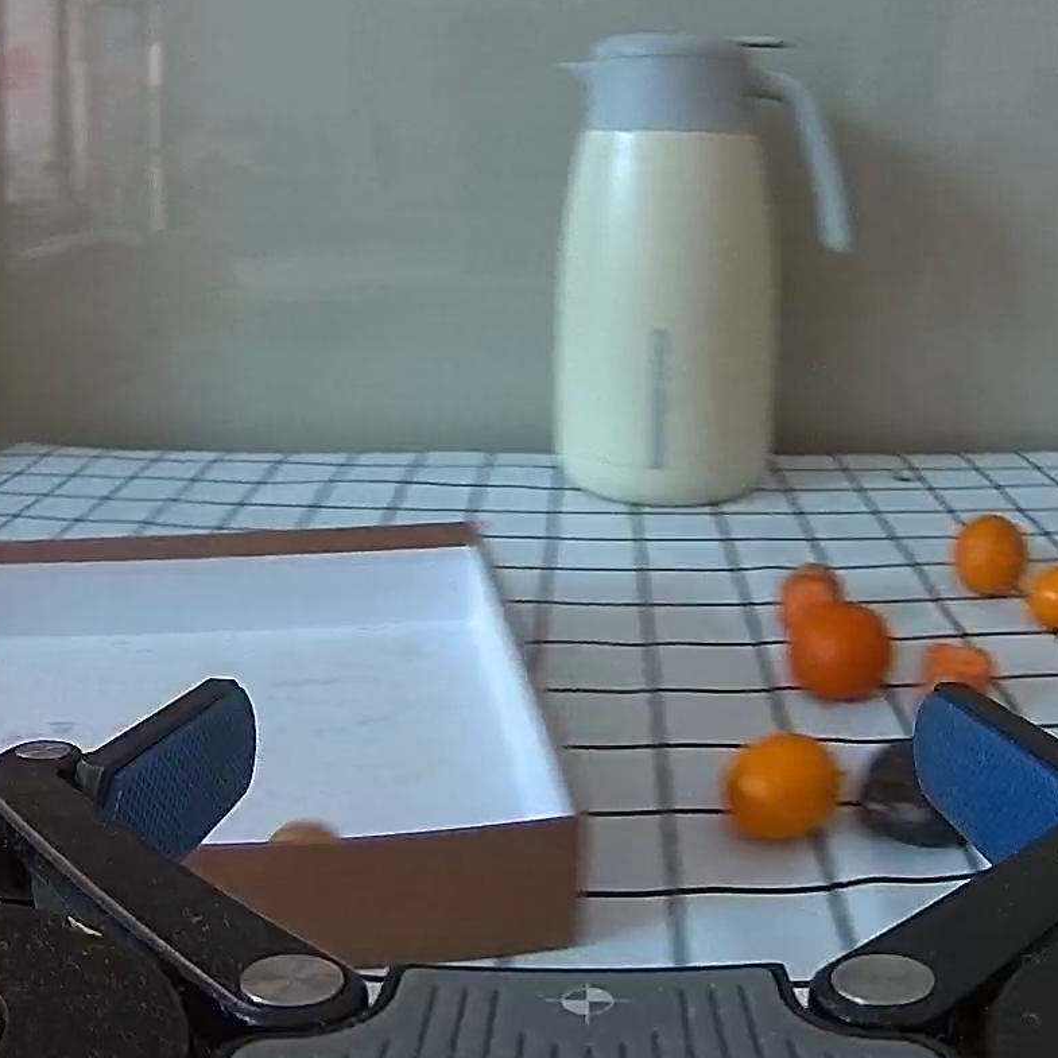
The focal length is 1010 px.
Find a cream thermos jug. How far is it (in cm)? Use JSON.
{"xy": [667, 243], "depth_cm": 55.8}
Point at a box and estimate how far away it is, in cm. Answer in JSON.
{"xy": [375, 657], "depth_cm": 41.0}
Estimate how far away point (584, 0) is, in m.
0.64
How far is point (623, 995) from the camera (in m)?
0.06
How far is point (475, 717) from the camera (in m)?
0.37
